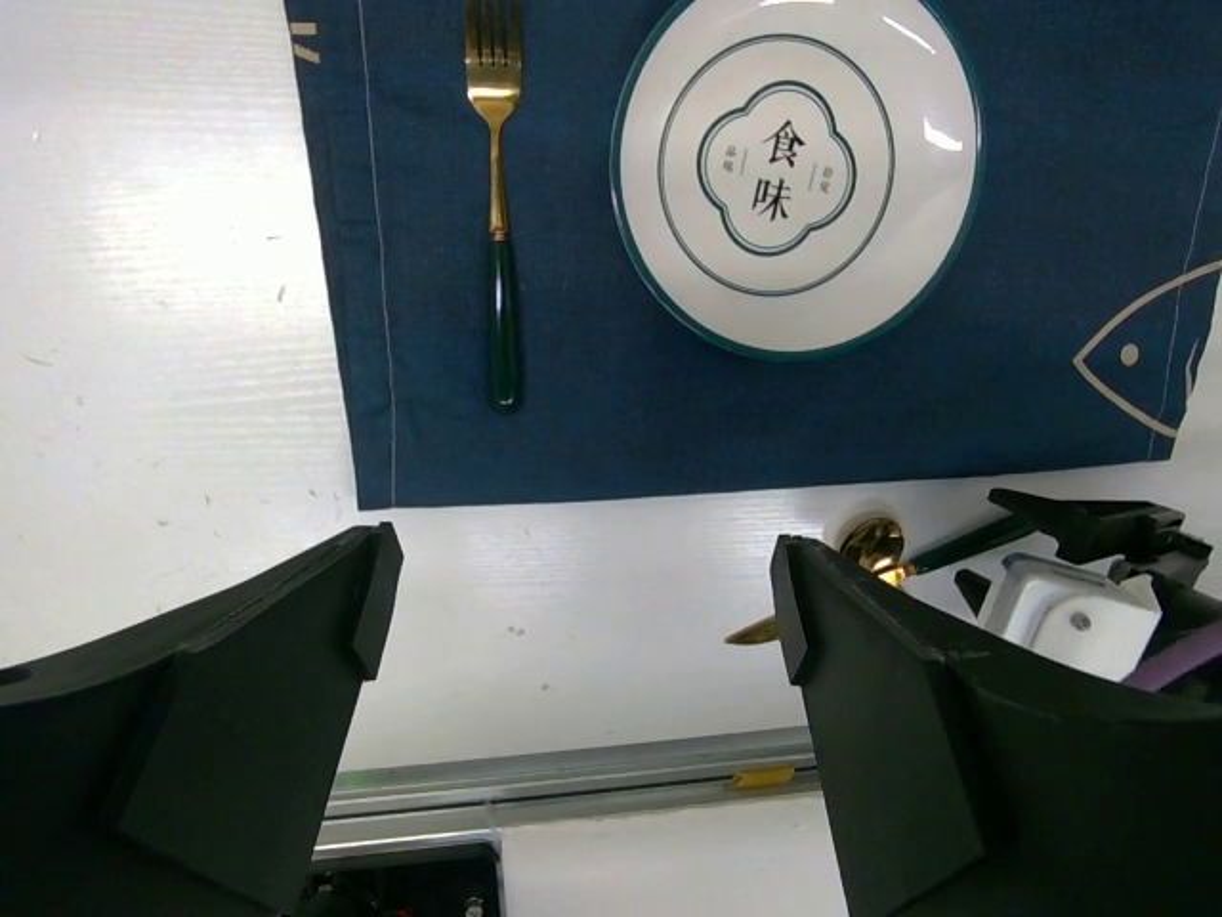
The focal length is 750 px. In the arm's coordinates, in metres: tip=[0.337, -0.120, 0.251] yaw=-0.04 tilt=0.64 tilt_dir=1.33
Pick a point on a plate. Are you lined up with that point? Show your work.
Plate: pixel (795, 144)
Going straight down, the gripper lands at: (534, 378)
Gap right in the image ≈ 0.125 m
Gap up in the image ≈ 0.111 m
Image right, in the arm's axes = (cos(yaw), sin(yaw)) = (cos(-0.04), sin(-0.04)) = (0.999, -0.040)
Image up, in the arm's axes = (-sin(yaw), cos(yaw)) = (0.040, 0.999)
Move = gap right × image right + gap up × image up = 0.125 × (0.999, -0.040) + 0.111 × (0.040, 0.999) = (0.129, 0.106) m
Goal = tip + move = (0.337, -0.120) + (0.129, 0.106) = (0.466, -0.014) m
Distance to move = √(0.129² + 0.106²) = 0.167 m
Lined up (within 0.02 m)? 0.167 ≥ 0.02, so no
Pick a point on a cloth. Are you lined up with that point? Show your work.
Cloth: pixel (1028, 367)
Going straight down, the gripper lands at: (534, 378)
Gap right in the image ≈ 0.267 m
Gap up in the image ≈ 0.003 m
Image right, in the arm's axes = (cos(yaw), sin(yaw)) = (cos(-0.04), sin(-0.04)) = (0.999, -0.040)
Image up, in the arm's axes = (-sin(yaw), cos(yaw)) = (0.040, 0.999)
Move = gap right × image right + gap up × image up = 0.267 × (0.999, -0.040) + 0.003 × (0.040, 0.999) = (0.267, -0.008) m
Goal = tip + move = (0.337, -0.120) + (0.267, -0.008) = (0.604, -0.128) m
Distance to move = √(0.267² + (-0.008)²) = 0.267 m
Lined up (within 0.02 m)? 0.267 ≥ 0.02, so no
